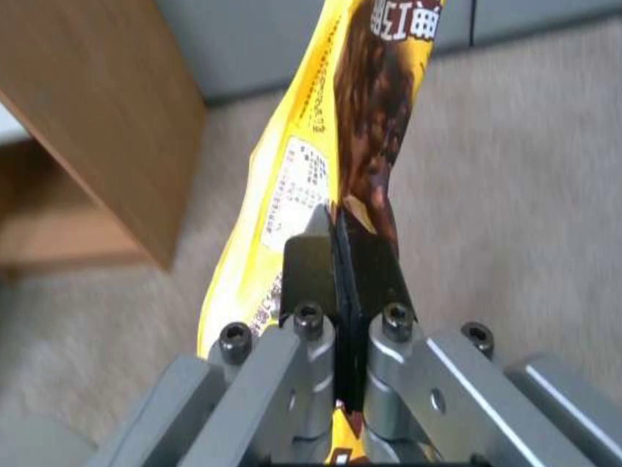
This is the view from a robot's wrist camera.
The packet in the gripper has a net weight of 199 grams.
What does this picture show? A grey mechanical gripper with black fingertips is holding a yellow and brown printed packet above a carpeted floor.
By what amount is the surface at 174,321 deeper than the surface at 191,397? Approximately 426 millimetres.
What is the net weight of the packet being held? The packet's net weight is 199 grams.
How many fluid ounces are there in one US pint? 16 US fluid ounces
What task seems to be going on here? Picking up a packet
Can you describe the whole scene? A gripper with grey metal arms and black fingertips pinches a shiny yellow and brown packet printed with text. Below it is a beige-grey carpet, with a brown wooden piece of furniture on the left and a grey panelled surface at the top.
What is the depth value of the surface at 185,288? Approximately 505 millimetres.
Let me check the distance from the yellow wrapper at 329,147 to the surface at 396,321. Approximately 63 millimetres.
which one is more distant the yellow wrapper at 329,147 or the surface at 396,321 The yellow wrapper at 329,147.
